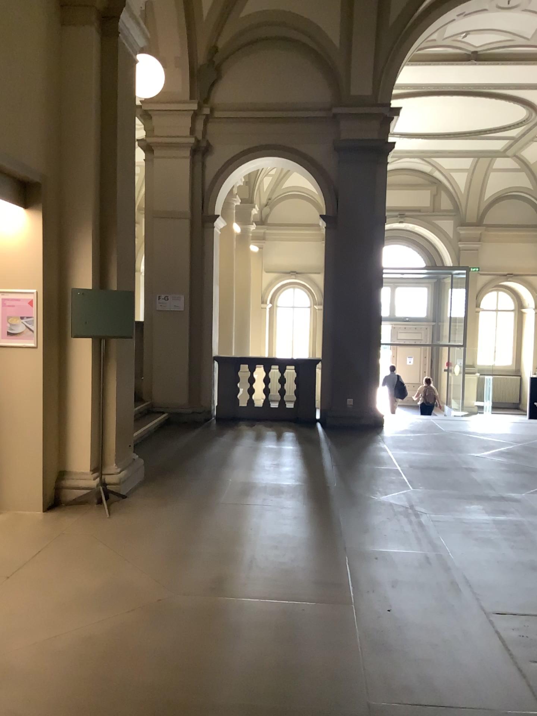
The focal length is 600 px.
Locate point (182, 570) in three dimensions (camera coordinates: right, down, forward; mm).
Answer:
(-531, 1367, 3697)

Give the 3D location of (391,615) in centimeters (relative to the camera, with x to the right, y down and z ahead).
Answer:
(67, 142, 319)

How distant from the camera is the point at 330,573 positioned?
371 cm

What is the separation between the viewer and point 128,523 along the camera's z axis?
4.55 meters

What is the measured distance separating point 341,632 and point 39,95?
4428 mm

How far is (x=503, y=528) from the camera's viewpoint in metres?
4.56

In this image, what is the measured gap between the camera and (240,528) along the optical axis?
4.47 m

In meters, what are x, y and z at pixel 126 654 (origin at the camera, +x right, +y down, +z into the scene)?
(-0.66, 1.41, 2.76)

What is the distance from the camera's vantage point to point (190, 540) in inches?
166

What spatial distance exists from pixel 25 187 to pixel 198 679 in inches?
147

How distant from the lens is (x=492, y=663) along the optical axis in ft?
9.10

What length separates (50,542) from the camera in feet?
13.5

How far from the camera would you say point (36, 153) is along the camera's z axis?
4.73 m

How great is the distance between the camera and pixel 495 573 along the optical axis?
12.3 ft

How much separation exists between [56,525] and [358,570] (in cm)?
228
